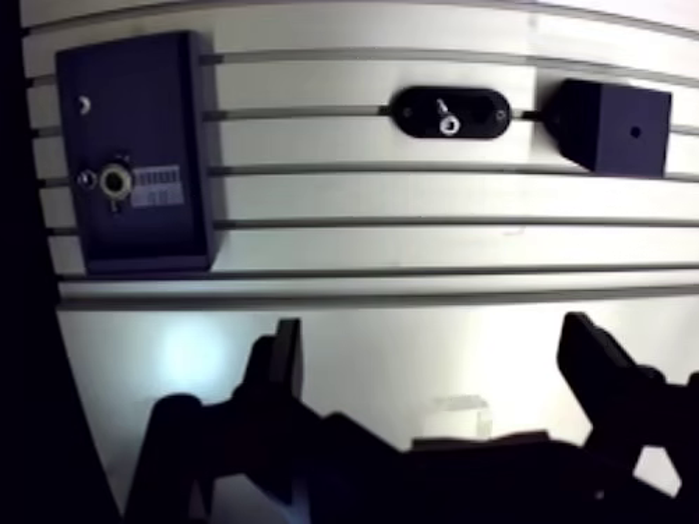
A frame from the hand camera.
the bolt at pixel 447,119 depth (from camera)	16.1 inches.
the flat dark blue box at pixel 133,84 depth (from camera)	16.7 inches.
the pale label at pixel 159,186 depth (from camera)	18.0 inches.
